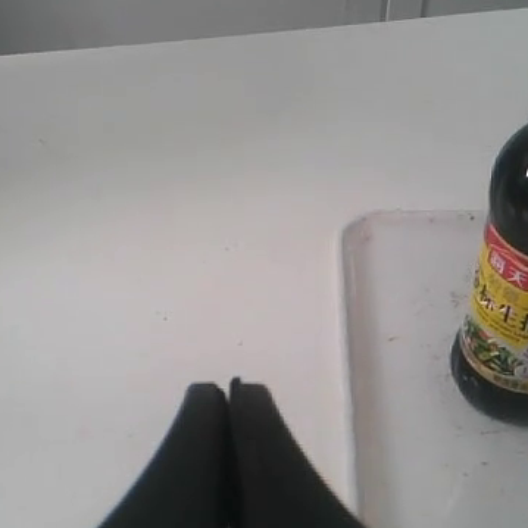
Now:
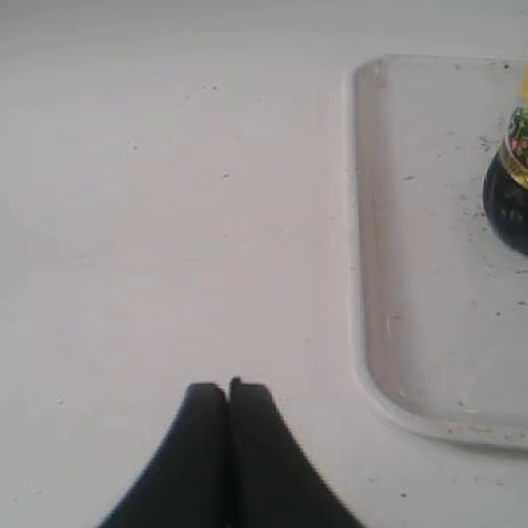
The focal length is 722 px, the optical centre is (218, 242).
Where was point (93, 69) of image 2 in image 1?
[122, 235]
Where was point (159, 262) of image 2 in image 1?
hidden
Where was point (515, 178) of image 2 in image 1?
[472, 365]
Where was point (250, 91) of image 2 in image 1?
[256, 251]
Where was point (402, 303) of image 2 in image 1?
[388, 469]
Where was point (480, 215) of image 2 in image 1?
[450, 376]
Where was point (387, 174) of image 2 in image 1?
[373, 336]
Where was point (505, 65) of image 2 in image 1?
[471, 217]
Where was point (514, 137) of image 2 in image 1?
[468, 334]
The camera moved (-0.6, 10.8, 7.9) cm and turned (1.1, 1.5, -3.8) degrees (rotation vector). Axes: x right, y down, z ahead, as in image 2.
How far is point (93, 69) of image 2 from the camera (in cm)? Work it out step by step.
Match in image 1: (122, 235)
Lens distortion: small
Corrected for the turn = (122, 235) rotated by (-1.1, -1.5, 3.8) degrees = (103, 242)
Disparity in y = 242 - 69 = 173 px
Pixels from centre = 242 - 242 = 0 px
Depth = (focal length * move down - pixels from centre * move ahead) / disparity = (722 * 10.8 - 0 * 7.9) / 173 = (7797.6 - 0) / 173 = 7797.6 / 173 = 45.1 cm
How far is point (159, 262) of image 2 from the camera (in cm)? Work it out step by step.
Match in image 1: hidden, so can't triangulate
Depth by eye ~ 32.8 cm
